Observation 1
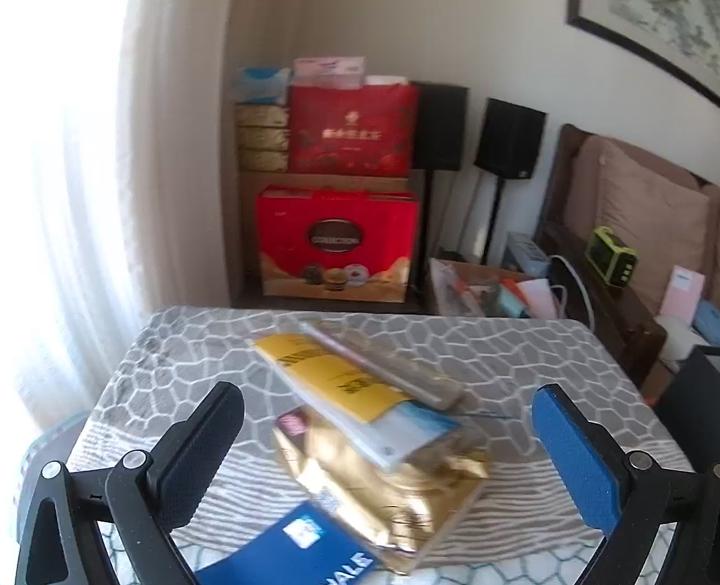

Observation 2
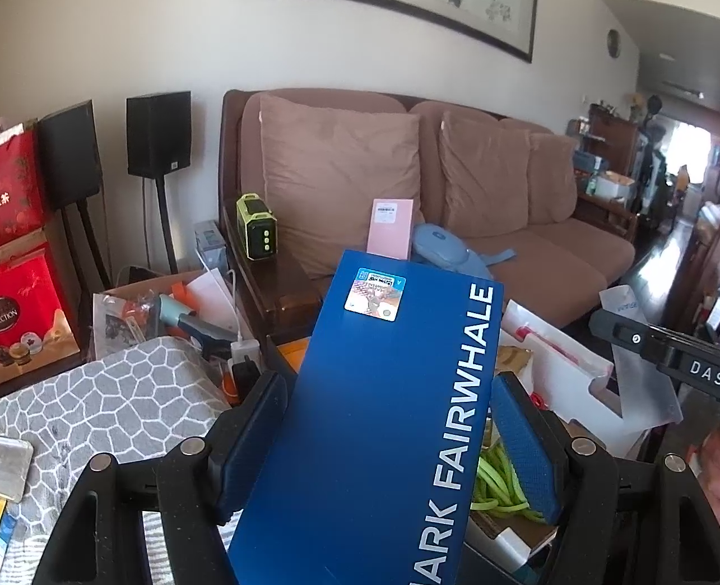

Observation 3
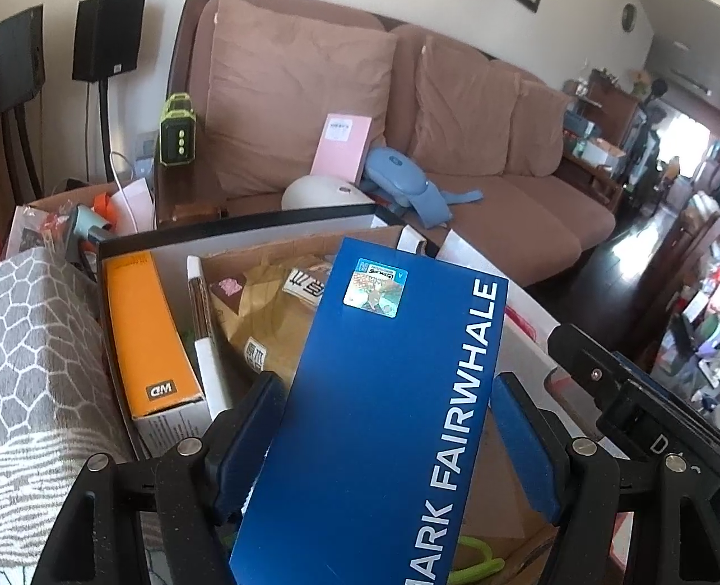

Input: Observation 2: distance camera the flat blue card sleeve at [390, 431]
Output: I'd estimate 4.0 inches.
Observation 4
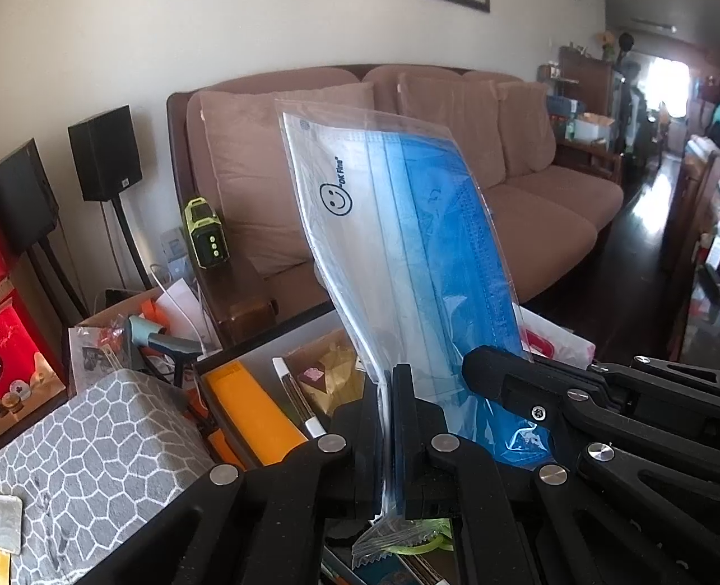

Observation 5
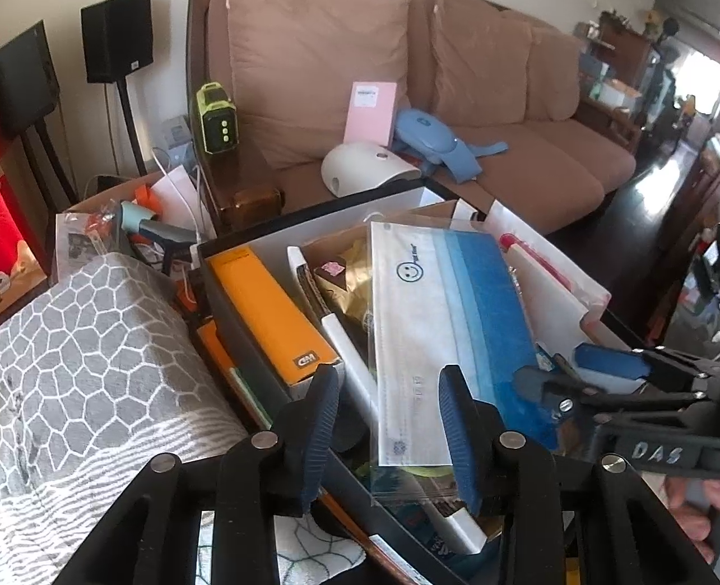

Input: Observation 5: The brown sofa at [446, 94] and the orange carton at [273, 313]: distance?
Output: roughly 43.2 inches
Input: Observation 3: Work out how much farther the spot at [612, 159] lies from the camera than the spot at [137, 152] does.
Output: About 42.7 inches further away.
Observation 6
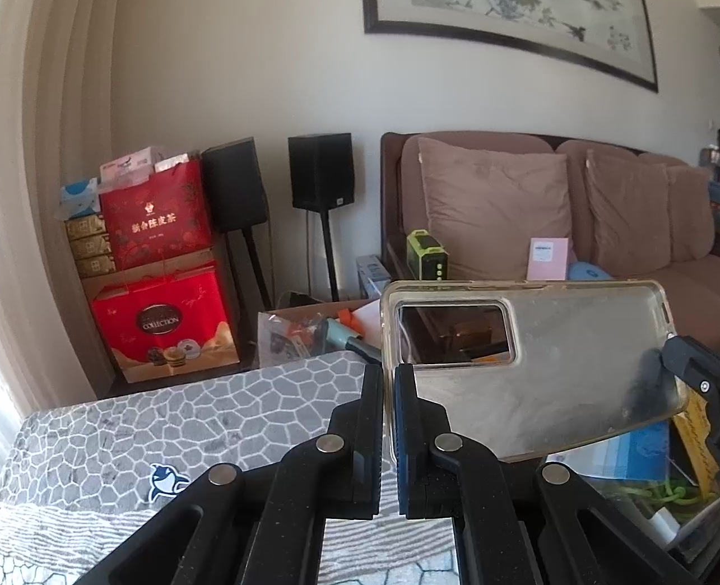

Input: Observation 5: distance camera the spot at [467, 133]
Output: Roughly 41.1 inches.
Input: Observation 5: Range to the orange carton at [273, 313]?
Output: Looks like 9.2 inches.
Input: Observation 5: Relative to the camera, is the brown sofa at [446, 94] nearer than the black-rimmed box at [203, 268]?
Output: No.
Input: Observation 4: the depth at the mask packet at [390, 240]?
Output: It's roughly 5.9 inches from the lens.
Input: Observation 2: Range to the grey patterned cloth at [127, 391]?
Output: Looks like 12.5 inches.
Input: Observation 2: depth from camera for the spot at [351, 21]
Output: 39.2 inches or so.
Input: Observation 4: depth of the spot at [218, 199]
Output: That's 33.0 inches.
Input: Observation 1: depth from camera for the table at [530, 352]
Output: Looks like 14.9 inches.
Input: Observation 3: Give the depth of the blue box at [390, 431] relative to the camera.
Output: Roughly 4.1 inches.
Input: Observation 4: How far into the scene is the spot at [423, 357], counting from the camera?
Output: 5.2 inches from the camera.
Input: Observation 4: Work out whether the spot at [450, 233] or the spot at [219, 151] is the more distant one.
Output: the spot at [219, 151]
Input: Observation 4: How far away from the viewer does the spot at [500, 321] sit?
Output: Roughly 5.0 inches from the viewpoint.
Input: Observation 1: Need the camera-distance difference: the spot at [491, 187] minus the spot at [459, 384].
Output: It's 27.9 inches deeper.
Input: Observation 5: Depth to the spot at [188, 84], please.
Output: Roughly 31.2 inches.
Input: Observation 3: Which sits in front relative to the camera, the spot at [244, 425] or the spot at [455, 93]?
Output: It looks like the spot at [244, 425] is nearer.
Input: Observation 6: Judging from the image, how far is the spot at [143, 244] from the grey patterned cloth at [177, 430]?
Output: Roughly 21.3 inches in a straight line.
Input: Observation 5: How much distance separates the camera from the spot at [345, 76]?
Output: It's 30.2 inches away.
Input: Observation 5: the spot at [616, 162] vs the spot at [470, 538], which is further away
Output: The spot at [616, 162] lies farther out.
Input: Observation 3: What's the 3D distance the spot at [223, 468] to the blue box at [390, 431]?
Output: Best guess: 2.2 inches.
